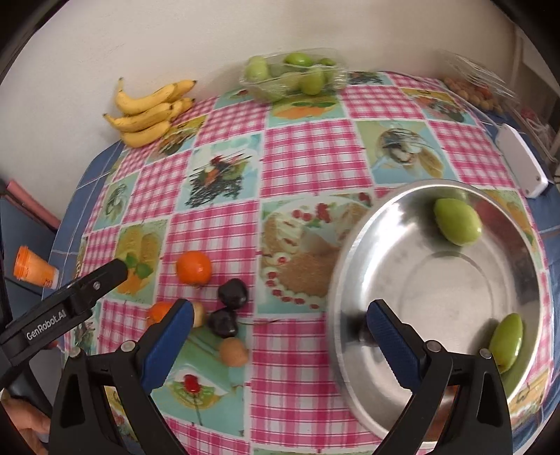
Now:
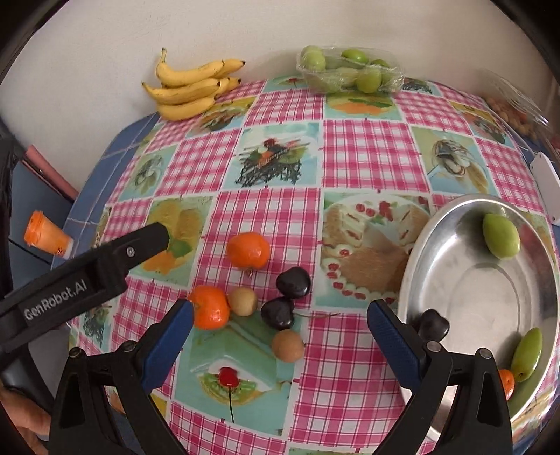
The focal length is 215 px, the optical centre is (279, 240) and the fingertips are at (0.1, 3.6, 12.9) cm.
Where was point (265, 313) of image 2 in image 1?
[211, 323]
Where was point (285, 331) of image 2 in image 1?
[229, 338]
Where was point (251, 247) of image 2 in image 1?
[193, 265]
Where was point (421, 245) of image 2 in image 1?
[354, 242]
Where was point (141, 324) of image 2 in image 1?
[120, 342]
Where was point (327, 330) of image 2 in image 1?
[269, 336]
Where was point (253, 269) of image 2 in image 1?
[199, 284]
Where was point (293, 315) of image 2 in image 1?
[237, 324]
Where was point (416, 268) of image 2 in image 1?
[350, 267]
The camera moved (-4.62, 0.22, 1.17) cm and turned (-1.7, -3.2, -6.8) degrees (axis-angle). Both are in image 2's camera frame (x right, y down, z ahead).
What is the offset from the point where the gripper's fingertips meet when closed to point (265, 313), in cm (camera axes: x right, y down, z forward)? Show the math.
In image 1: (211, 323)
Lens distortion: too large to triangulate
Depth by eye ≈ 16.1 cm
Right of the camera ≈ -1.1 cm
Down from the camera ≈ 5.7 cm
Offset = (right, down, depth) - fingertips = (-1.1, 5.7, 16.1) - (0.1, 3.6, 12.9) = (-1.2, 2.1, 3.2) cm
Is that point where the fingertips would close? no
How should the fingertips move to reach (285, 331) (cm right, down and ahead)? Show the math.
In image 1: (229, 338)
Lens distortion: too large to triangulate
Depth by eye ≈ 15.1 cm
Right of the camera ≈ 0.5 cm
Down from the camera ≈ 6.8 cm
Offset = (right, down, depth) - fingertips = (0.5, 6.8, 15.1) - (0.1, 3.6, 12.9) = (0.4, 3.2, 2.2) cm
Is that point where the fingertips would close? no
